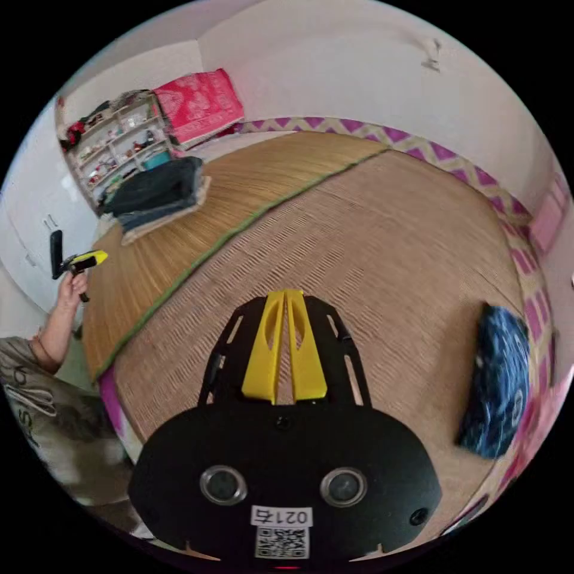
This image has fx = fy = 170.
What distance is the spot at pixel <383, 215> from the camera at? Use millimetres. 424 mm
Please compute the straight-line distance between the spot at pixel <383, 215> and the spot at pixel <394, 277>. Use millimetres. 231 mm
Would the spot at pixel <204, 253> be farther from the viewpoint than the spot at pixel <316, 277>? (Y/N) Y
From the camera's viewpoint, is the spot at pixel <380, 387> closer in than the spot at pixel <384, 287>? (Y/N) Y
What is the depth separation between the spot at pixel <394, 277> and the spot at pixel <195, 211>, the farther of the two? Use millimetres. 192 mm
